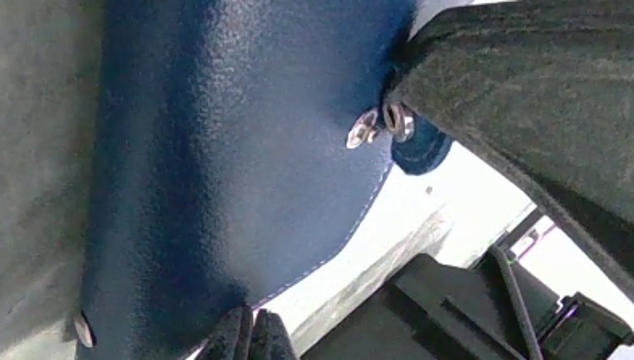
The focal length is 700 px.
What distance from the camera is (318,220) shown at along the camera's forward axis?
0.470 ft

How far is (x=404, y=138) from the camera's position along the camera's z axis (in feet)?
0.428

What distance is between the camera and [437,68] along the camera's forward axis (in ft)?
0.349

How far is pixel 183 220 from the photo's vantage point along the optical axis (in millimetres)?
103

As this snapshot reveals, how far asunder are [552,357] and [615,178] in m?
0.489

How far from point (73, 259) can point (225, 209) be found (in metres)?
0.030

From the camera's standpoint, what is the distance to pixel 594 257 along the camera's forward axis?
117 mm

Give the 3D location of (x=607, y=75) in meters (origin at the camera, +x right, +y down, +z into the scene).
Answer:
(0.039, -0.014, 0.097)

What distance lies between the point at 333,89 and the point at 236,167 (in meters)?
0.019

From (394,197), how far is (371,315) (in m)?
0.093

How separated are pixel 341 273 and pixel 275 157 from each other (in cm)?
15.6

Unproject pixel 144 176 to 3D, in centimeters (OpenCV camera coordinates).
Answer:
(-2.4, 0.0, 9.4)

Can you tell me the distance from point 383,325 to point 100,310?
0.715ft

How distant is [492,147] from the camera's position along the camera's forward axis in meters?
0.113

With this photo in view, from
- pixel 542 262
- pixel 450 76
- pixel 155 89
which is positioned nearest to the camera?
pixel 155 89

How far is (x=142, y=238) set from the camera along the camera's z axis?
0.102m

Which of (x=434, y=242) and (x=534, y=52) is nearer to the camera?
(x=534, y=52)

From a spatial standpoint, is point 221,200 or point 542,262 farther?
point 542,262

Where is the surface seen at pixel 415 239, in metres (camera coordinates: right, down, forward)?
(0.046, 0.028, 0.327)

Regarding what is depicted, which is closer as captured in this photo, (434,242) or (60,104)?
(60,104)

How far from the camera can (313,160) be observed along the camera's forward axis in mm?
121

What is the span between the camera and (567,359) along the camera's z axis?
21.58 inches

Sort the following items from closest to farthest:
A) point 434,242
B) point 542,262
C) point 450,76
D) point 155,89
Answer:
point 155,89 < point 450,76 < point 434,242 < point 542,262
